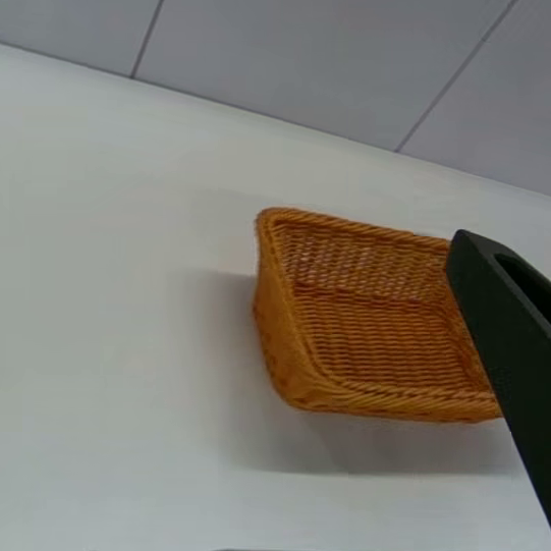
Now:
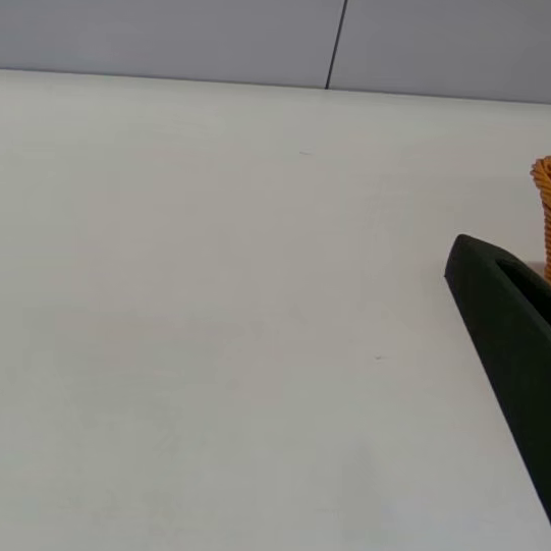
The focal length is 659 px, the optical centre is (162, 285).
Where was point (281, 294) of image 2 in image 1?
[54, 285]
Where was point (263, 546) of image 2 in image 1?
[6, 494]
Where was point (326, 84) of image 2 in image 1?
[132, 73]
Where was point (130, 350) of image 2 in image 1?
out of view
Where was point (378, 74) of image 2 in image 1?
[177, 75]
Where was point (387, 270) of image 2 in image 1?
[143, 271]
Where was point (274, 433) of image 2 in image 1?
[29, 406]
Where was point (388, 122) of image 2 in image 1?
[176, 124]
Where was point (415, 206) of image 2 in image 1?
[178, 212]
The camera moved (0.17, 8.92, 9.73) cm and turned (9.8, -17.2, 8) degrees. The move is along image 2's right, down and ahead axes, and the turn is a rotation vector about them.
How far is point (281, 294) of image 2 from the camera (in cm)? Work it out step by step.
In image 1: (54, 285)
Lens distortion: small
With the camera's turn undone = (54, 285) rotated by (-9.8, 17.2, -8) degrees = (262, 400)
Parallax in y = 400 - 294 = 106 px
Pixels from centre = 400 - 285 = 115 px
Depth = (focal length * move down - pixels from centre * move ahead) / parallax = (659 * 8.92 - 115 * 9.73) / 106 = (5878.28 - 1118.95) / 106 = 4759.33 / 106 = 44.9 cm
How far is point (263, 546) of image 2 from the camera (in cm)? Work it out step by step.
In image 1: (6, 494)
Lens distortion: small
With the camera's turn undone = (6, 494) rotated by (-9.8, 17.2, -8) degrees = (243, 629)
Parallax in y = 629 - 546 = 83 px
Pixels from centre = 629 - 285 = 344 px
Depth = (focal length * move down - pixels from centre * move ahead) / parallax = (659 * 8.92 - 344 * 9.73) / 83 = (5878.28 - 3347.12) / 83 = 2531.16 / 83 = 30.5 cm
